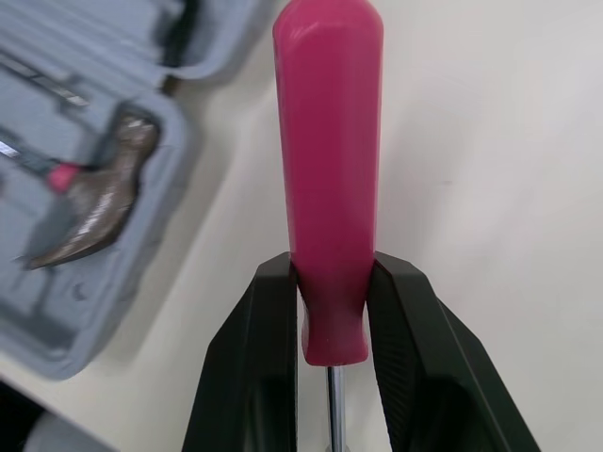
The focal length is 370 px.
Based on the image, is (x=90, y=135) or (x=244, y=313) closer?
(x=244, y=313)

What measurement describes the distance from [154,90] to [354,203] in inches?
3.58

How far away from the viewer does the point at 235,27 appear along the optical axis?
0.411ft

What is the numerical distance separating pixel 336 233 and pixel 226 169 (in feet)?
0.240

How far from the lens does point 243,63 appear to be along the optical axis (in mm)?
137

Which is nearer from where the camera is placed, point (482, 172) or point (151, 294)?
point (482, 172)

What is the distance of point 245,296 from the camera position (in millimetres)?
74

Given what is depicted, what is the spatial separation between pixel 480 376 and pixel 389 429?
24 millimetres

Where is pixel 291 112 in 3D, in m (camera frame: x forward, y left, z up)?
(0.073, 0.002, 0.023)

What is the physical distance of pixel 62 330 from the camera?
0.152 m

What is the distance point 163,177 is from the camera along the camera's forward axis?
0.431 ft

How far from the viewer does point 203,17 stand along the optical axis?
0.431 ft

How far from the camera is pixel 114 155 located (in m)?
0.138

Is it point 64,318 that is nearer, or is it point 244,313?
point 244,313

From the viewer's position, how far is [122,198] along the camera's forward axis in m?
0.136

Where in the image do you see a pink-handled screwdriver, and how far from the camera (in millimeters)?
(330, 169), 77 millimeters

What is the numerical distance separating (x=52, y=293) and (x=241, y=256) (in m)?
0.083

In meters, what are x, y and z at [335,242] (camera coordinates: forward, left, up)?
(0.084, -0.007, -0.003)
